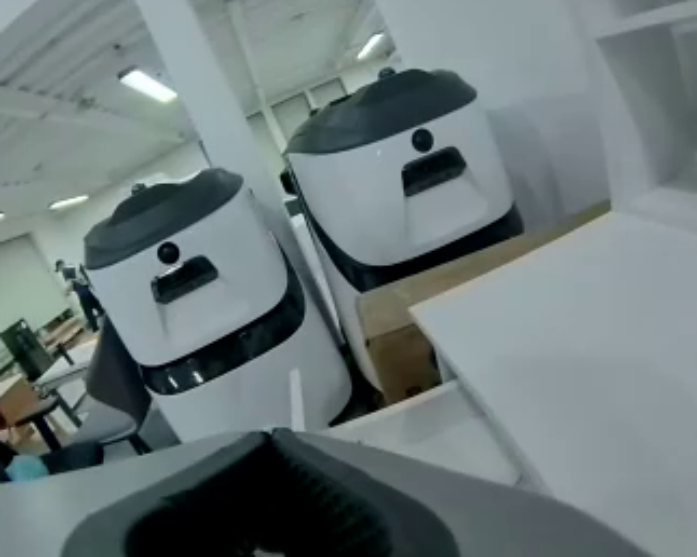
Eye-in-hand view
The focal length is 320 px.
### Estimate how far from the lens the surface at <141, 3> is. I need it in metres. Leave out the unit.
1.04

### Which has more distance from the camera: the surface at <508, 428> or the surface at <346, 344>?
surface at <346, 344>

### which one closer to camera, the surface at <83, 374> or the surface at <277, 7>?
surface at <83, 374>

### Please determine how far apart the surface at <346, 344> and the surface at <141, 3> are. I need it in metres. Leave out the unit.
1.81

